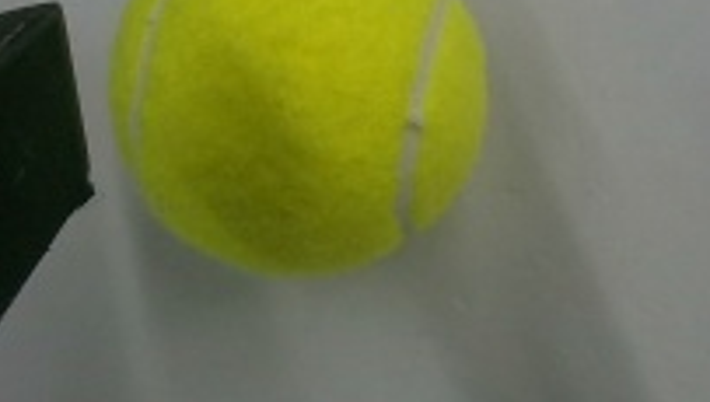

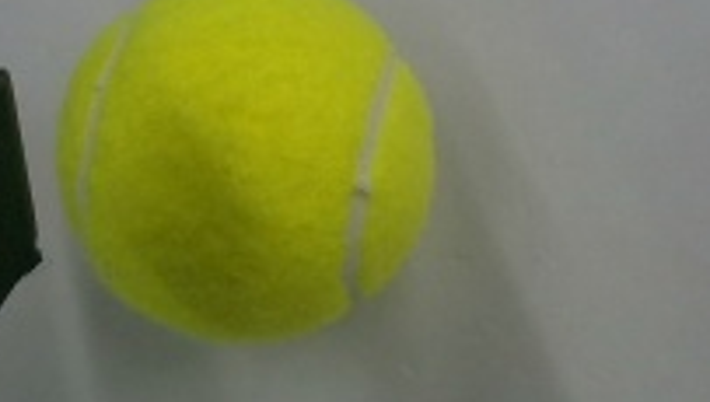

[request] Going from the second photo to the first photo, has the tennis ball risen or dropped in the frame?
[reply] Risen.
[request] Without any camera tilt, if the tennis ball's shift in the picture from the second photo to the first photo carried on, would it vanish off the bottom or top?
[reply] Top.
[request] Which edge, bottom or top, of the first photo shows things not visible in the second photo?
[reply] Bottom.
